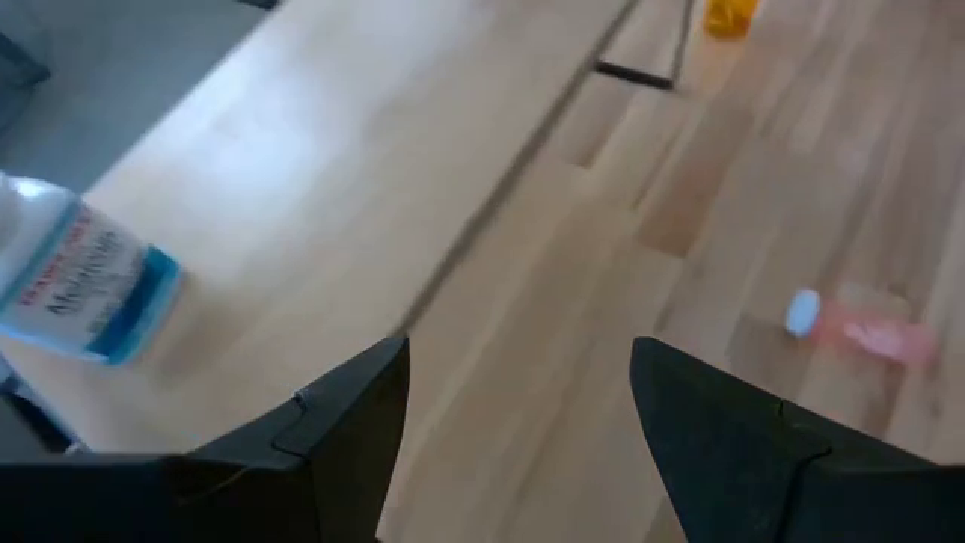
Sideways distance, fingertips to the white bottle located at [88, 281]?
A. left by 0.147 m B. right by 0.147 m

A

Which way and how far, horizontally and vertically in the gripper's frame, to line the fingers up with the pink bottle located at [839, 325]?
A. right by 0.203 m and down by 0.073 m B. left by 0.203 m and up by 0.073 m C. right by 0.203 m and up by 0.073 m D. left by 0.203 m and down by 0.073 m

A

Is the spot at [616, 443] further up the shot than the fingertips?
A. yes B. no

B

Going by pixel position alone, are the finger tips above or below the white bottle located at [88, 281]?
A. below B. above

A

